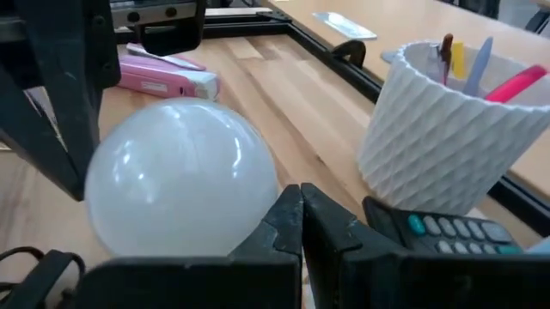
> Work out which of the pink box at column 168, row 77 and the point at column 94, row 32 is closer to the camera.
The point at column 94, row 32.
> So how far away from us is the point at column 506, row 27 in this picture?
Around 84.0 centimeters.
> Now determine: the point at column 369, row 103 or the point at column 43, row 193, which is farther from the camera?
The point at column 369, row 103.
